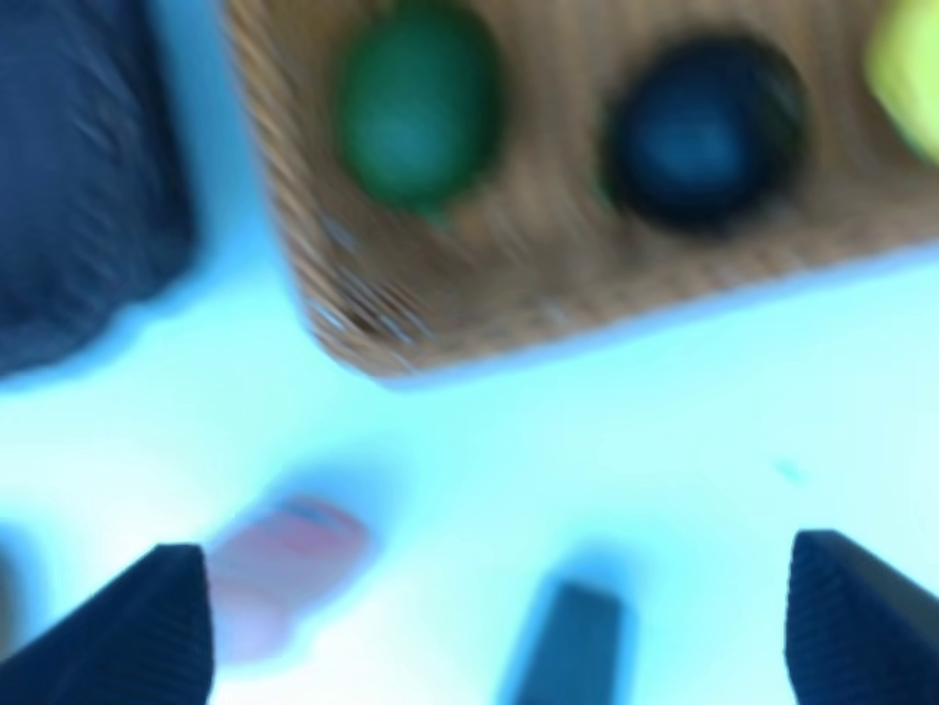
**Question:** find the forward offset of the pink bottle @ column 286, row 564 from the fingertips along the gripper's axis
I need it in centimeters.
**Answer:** 16.2

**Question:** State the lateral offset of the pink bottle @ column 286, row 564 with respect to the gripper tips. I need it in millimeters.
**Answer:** 68 to the left

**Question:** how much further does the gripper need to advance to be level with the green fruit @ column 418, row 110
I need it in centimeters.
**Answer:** 18.1

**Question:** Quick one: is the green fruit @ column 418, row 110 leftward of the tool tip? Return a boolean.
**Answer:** true

